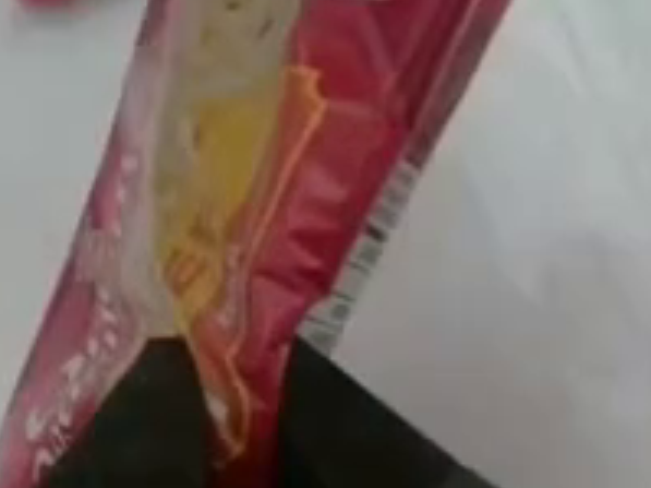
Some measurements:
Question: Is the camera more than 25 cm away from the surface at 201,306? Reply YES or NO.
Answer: NO

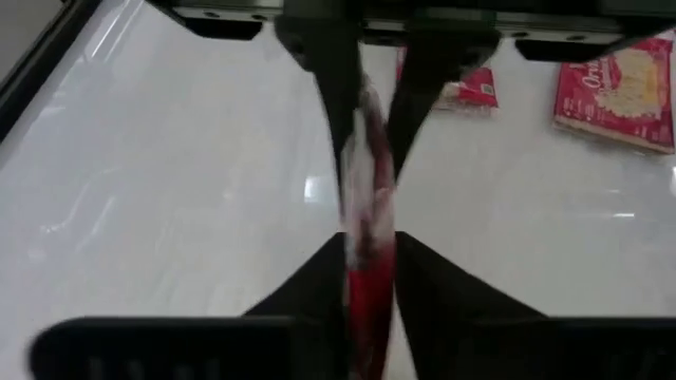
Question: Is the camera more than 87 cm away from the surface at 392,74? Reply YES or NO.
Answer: NO

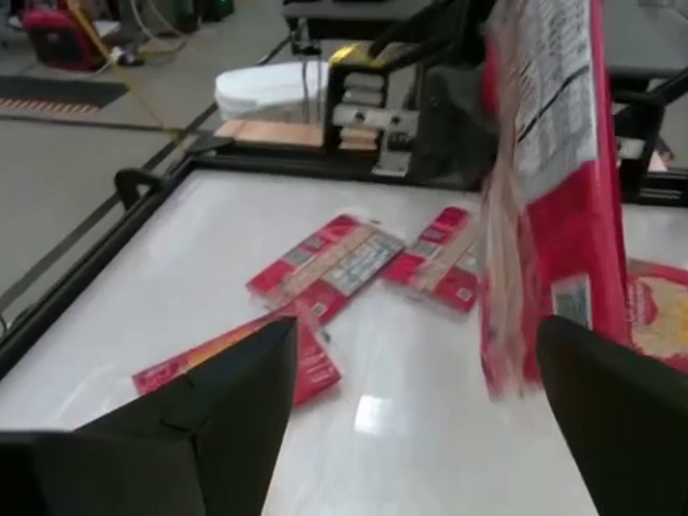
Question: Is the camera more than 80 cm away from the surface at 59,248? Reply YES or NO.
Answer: YES

